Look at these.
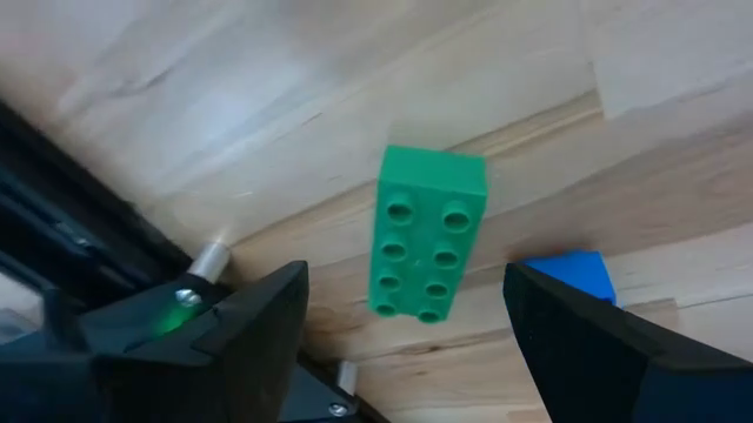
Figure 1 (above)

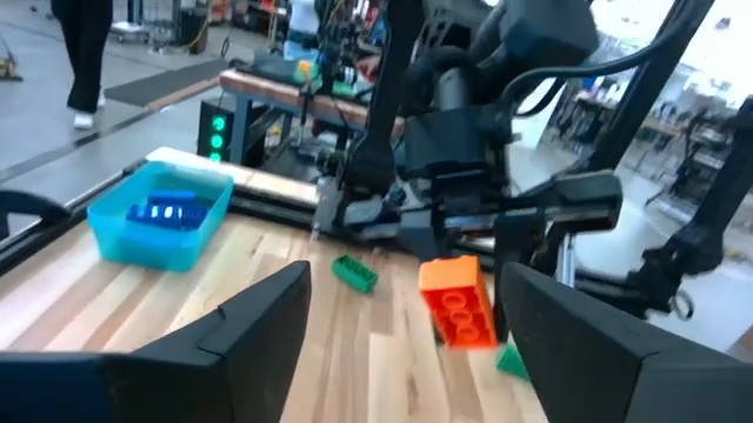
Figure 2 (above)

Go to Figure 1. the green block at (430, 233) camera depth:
11.7 centimetres
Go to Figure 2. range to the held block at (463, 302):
21.1 centimetres
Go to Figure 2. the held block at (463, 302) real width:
3.4 centimetres
